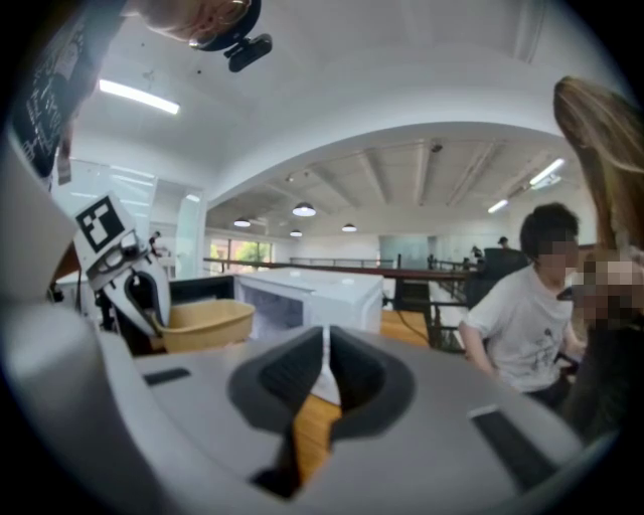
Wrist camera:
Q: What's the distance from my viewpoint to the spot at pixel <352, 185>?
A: about 4.76 metres
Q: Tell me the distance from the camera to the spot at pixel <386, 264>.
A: about 5.32 metres
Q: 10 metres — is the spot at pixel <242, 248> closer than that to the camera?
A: yes
